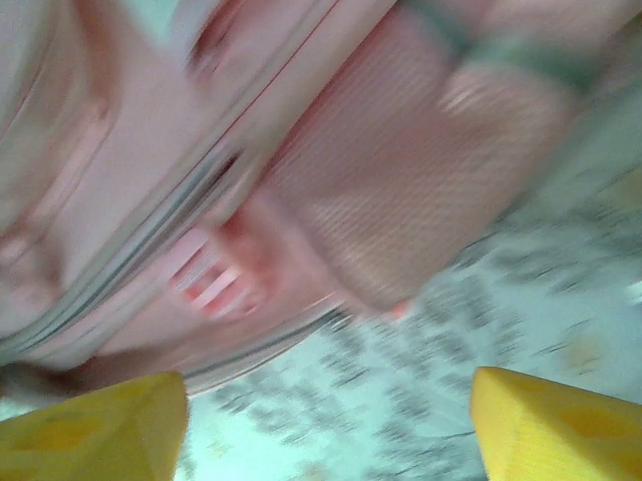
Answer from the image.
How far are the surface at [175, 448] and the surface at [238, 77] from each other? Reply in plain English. Approximately 0.110m.
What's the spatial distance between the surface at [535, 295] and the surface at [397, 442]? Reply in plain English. It comes to 0.086m.
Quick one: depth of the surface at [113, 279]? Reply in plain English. Its depth is about 0.165m.
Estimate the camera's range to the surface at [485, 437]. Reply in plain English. Looks like 0.087m.
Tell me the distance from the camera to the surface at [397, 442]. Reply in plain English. About 0.169m from the camera.
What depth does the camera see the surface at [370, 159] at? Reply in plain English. About 0.131m.
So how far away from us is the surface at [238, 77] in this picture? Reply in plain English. Estimated at 0.130m.
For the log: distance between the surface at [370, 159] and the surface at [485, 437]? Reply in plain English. roughly 0.086m
